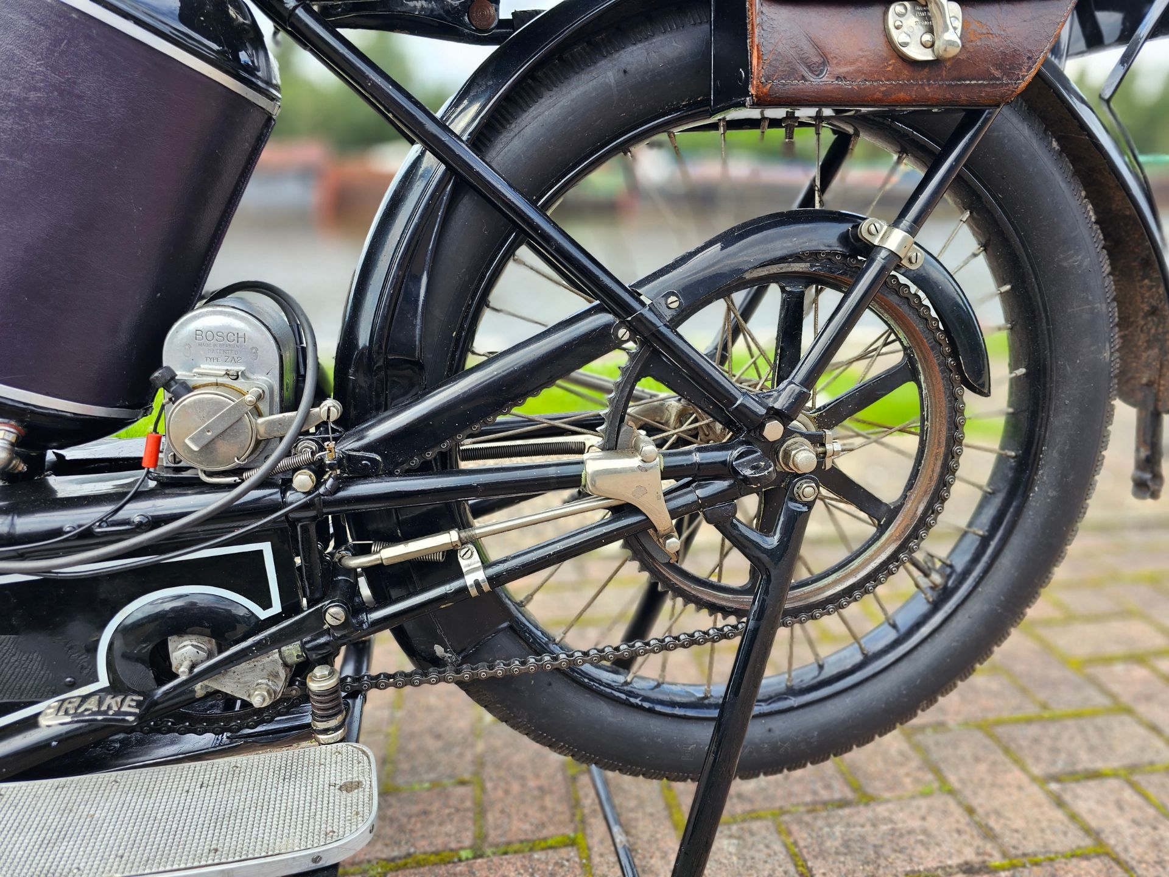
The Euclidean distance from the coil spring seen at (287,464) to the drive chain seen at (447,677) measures 22.5 cm.
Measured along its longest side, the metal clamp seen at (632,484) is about 9.8 cm.
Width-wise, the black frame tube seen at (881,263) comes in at 2.1 cm.
